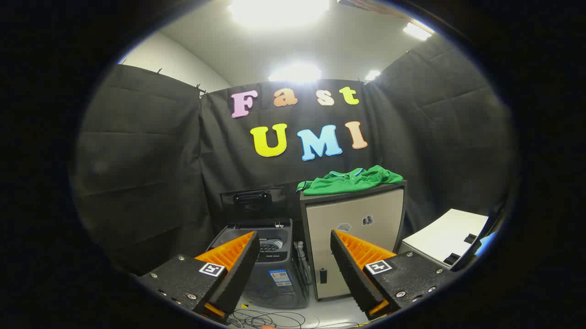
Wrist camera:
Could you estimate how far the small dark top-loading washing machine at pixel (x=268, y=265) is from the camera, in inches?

18 in

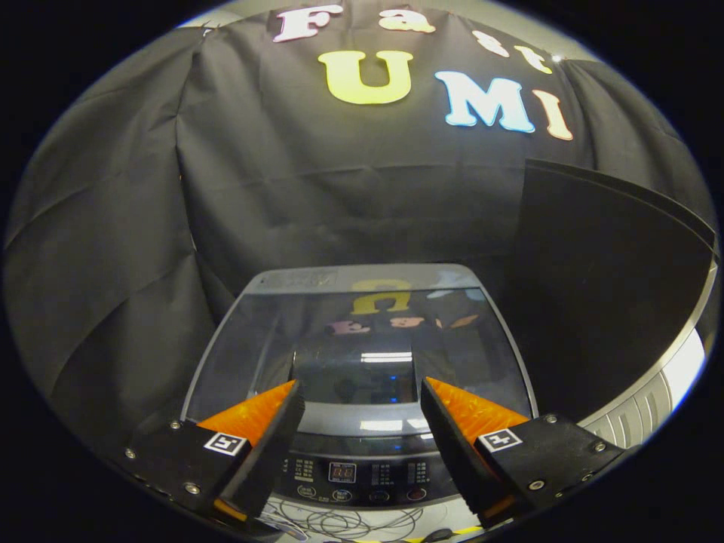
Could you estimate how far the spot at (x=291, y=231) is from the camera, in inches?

29 in

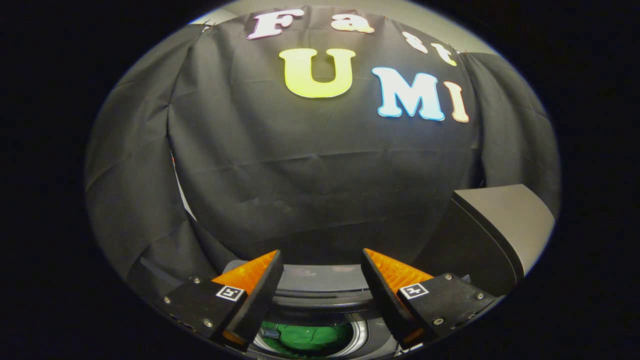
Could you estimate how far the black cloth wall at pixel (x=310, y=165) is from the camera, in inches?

25 in

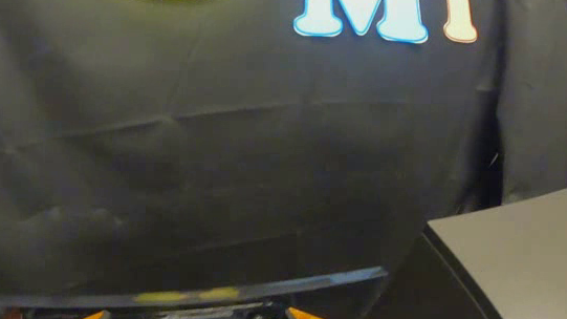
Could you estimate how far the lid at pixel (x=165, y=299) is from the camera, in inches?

8 in

